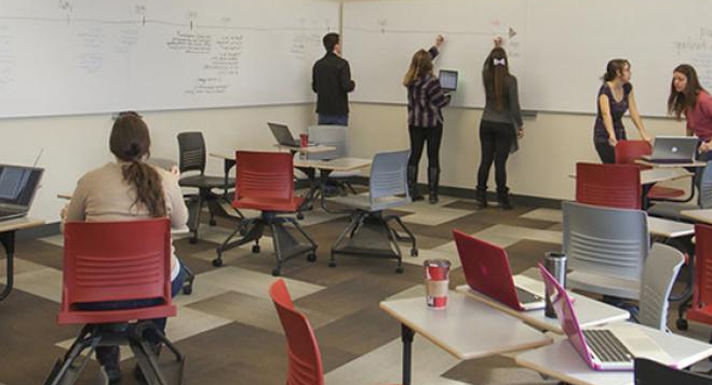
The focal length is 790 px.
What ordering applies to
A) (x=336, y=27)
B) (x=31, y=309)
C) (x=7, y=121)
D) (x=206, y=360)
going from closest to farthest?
(x=206, y=360) → (x=31, y=309) → (x=7, y=121) → (x=336, y=27)

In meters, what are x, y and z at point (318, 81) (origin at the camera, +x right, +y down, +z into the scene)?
(-0.42, -1.24, 8.94)

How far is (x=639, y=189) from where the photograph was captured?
521 cm

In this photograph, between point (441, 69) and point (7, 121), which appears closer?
point (7, 121)

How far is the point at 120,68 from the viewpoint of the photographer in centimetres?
728

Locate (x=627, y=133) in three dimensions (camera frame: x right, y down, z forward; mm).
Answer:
(2752, -597, 8080)

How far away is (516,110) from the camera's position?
8.35m

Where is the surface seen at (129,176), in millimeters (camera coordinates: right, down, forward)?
(-1006, -69, 3519)

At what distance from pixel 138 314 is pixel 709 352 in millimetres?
2221

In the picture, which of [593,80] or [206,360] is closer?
[206,360]

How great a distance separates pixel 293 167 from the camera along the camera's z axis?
6025 mm

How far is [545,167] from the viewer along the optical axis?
869 cm

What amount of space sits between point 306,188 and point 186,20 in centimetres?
265

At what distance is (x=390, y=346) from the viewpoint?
4.36 m

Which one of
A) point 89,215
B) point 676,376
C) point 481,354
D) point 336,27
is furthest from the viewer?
point 336,27

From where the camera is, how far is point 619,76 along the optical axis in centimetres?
699

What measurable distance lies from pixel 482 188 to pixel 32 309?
5.14m

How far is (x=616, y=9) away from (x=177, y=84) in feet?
14.6

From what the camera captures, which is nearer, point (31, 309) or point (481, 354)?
point (481, 354)

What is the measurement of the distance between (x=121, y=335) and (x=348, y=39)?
7042 millimetres

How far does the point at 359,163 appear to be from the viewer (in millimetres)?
6531

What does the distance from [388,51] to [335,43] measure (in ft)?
3.68

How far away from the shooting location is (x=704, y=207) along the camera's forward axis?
5985mm
